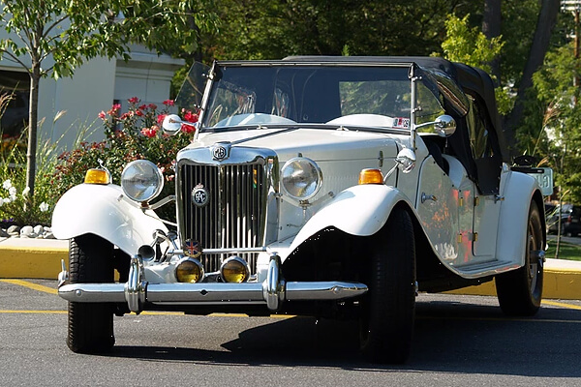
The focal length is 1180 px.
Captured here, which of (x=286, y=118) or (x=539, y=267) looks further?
(x=539, y=267)

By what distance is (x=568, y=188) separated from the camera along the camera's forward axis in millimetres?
21469

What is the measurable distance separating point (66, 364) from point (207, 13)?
9.19m

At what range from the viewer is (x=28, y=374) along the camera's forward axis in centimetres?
631

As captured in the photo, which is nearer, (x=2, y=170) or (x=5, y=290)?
(x=5, y=290)

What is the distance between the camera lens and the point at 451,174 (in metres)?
8.73

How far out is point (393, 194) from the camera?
6785 mm

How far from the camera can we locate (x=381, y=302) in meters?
6.62

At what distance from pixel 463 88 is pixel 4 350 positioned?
421 centimetres

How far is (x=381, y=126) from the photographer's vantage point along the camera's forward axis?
809cm

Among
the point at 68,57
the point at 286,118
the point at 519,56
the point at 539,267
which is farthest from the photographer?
the point at 519,56

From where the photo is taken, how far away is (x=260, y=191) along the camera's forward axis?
23.0 feet

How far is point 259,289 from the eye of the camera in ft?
21.1

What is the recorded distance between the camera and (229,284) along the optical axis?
21.2 ft

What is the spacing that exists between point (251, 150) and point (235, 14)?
2802cm

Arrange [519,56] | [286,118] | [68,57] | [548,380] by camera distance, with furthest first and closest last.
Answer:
[519,56] > [68,57] > [286,118] > [548,380]

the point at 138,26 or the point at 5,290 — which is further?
the point at 138,26

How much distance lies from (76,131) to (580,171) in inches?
360

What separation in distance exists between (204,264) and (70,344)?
3.22 feet

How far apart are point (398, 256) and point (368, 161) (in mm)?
1085

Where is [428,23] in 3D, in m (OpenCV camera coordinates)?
(3.92, -4.83, 33.62)

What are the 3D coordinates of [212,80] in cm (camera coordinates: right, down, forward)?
(-58, -84, 878)

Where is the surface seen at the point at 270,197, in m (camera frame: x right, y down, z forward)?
(-0.12, 0.03, 7.06)
